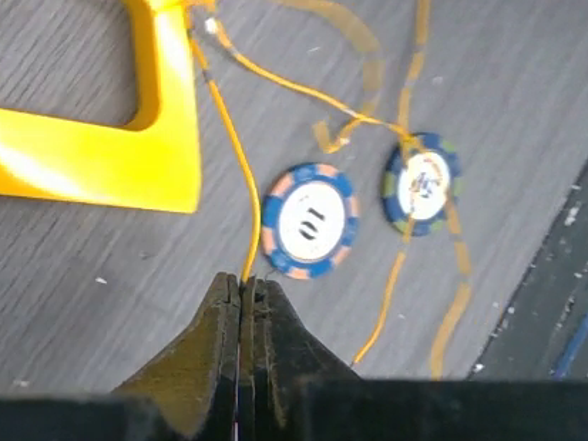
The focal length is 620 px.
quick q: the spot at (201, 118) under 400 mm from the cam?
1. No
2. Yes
2

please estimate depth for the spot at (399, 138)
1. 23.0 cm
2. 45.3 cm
1

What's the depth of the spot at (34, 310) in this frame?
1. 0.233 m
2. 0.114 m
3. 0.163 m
3

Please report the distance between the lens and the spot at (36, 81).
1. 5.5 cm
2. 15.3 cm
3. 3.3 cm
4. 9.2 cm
2

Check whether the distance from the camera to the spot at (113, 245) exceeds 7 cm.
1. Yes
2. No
1

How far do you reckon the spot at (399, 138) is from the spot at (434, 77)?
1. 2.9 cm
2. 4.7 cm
1

